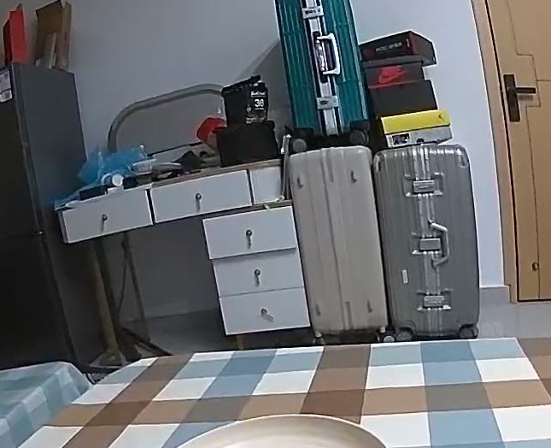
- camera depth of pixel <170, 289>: 2903 millimeters
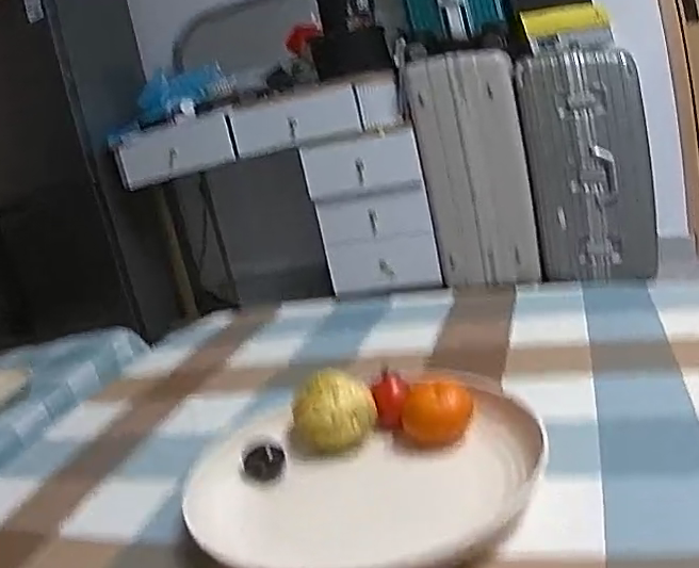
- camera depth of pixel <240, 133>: 2215 millimeters
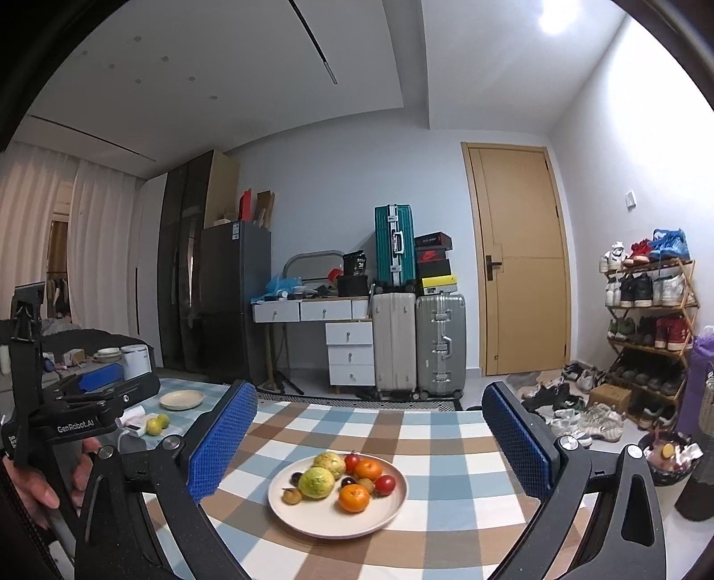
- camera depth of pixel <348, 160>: 2811 millimeters
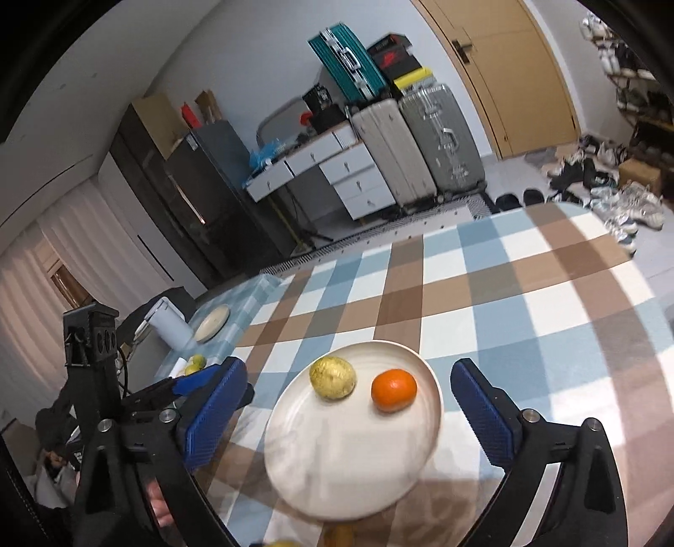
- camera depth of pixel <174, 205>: 2384 millimeters
